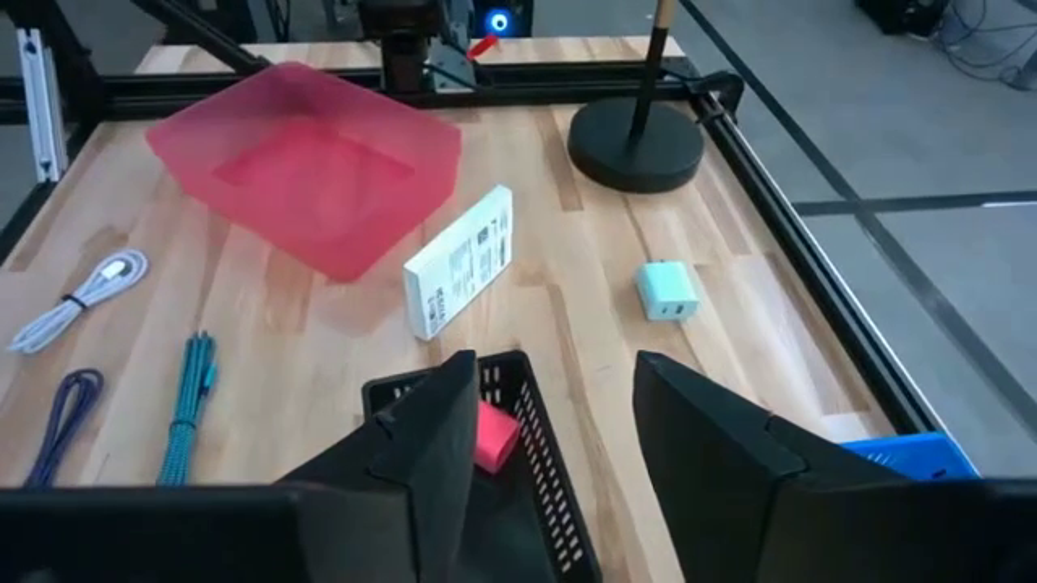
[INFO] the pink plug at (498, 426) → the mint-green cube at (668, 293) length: 19.2 cm.
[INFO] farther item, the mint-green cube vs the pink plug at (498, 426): The mint-green cube.
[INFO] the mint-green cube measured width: 4.6 cm.
